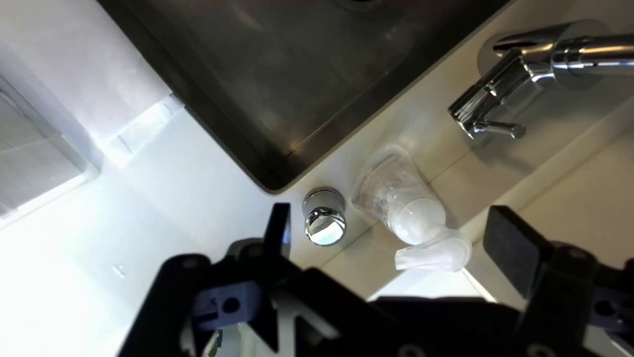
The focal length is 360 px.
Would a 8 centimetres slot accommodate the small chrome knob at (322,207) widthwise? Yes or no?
yes

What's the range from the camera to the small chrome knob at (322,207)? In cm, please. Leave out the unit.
34.7

